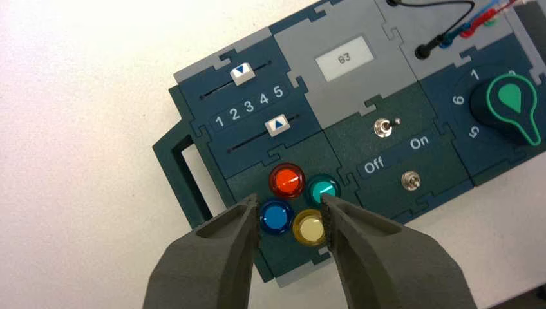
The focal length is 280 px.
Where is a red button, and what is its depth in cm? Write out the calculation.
Location: (287, 178)
Endpoints: (269, 180), (304, 180)
Apparent span = 304 - 269 = 35 px
Real span ≈ 3.1 cm
Depth = focal length * real span / apparent span = 280 * 3.1 / 35 = 24.8 cm
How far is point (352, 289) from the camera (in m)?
0.107
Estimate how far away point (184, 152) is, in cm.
33.0
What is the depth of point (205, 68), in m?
0.259
